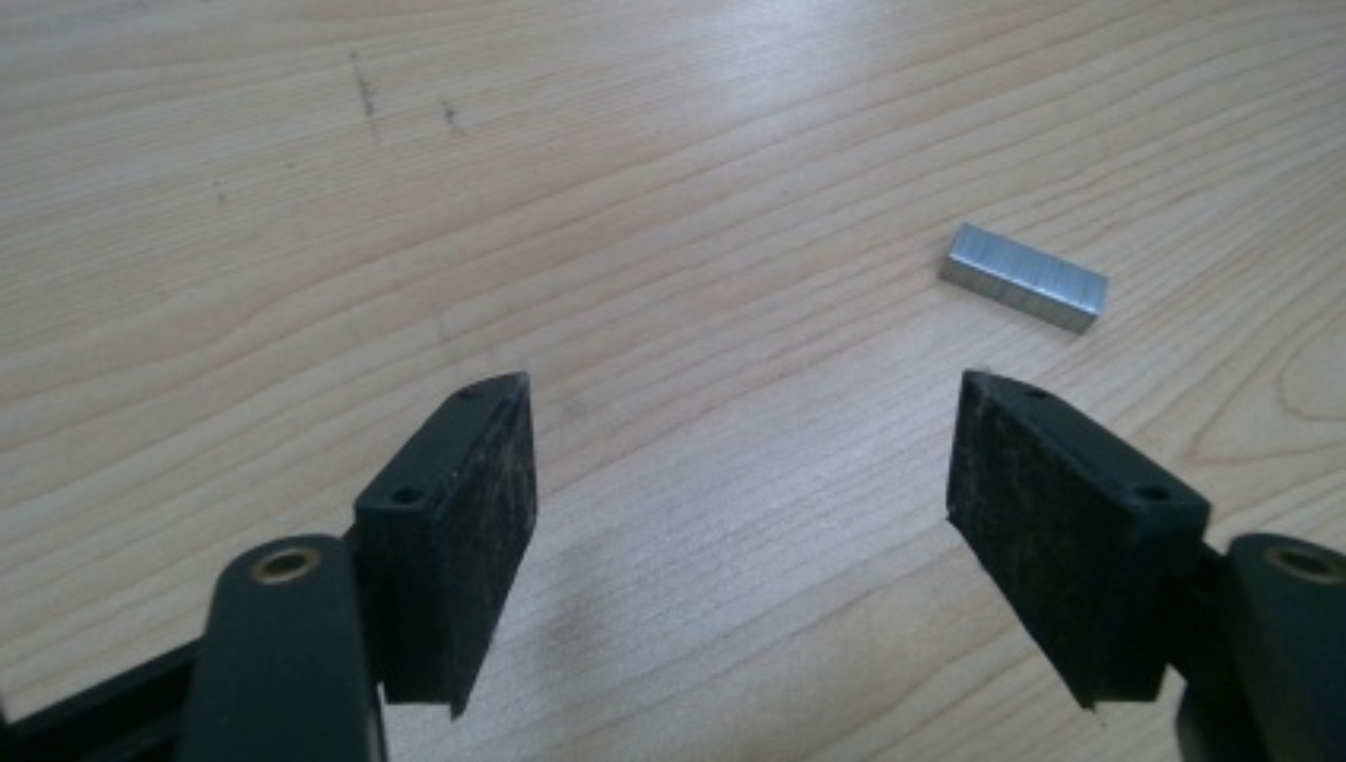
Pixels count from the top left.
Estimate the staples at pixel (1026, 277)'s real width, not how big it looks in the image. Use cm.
1.4 cm
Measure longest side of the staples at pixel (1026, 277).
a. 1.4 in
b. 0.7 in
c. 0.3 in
a. 1.4 in
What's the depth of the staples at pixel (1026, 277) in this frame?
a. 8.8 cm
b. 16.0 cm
b. 16.0 cm
